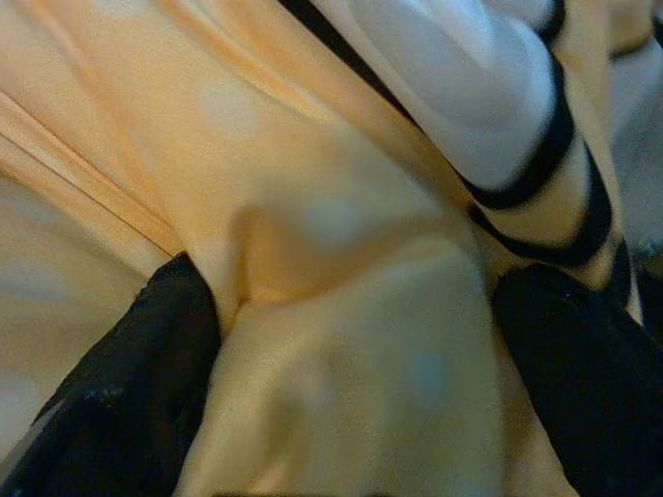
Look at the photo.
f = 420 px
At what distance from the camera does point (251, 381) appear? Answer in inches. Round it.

3 inches

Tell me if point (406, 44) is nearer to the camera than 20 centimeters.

yes

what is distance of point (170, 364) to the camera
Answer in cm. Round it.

7 centimeters

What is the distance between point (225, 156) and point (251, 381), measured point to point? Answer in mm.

39 millimeters

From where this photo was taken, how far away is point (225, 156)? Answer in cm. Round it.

7 centimeters

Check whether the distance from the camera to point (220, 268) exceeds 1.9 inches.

yes

